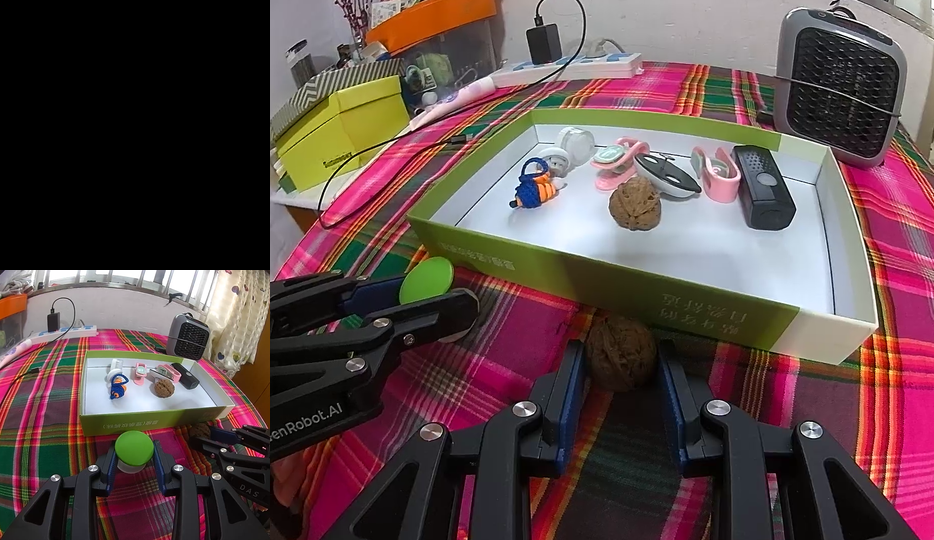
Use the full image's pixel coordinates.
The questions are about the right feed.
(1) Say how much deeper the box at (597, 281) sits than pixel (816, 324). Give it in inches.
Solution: Just about 1.3 inches.
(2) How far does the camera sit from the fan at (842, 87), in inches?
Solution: Close to 6.2 inches.
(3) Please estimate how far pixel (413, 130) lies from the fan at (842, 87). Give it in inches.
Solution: 20.4 inches
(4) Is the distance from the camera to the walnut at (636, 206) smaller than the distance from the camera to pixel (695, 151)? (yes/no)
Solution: Yes.
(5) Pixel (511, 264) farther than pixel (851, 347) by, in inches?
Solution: Something like 1.9 inches.
